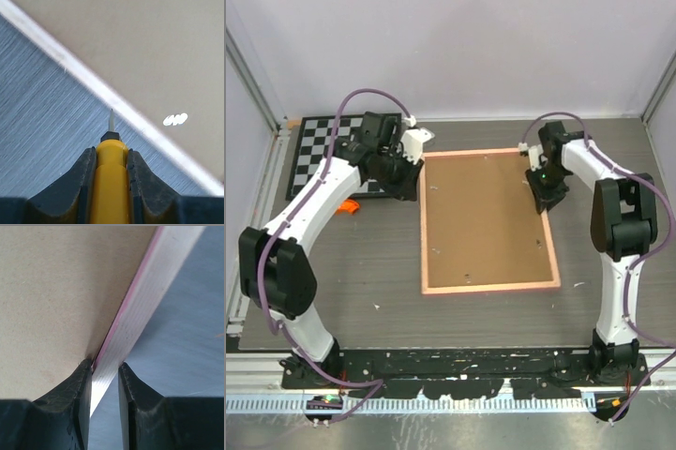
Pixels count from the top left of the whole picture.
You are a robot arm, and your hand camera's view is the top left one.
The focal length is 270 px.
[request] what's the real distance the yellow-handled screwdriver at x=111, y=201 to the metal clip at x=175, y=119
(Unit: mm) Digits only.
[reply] 222
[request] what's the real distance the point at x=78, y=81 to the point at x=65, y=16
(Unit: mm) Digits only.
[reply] 66
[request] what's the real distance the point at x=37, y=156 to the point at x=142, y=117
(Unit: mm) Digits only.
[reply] 127
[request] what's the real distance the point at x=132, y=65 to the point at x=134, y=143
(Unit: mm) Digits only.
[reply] 90
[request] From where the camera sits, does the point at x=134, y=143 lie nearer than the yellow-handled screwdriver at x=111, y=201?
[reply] No
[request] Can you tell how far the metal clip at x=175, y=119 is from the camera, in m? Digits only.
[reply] 0.303
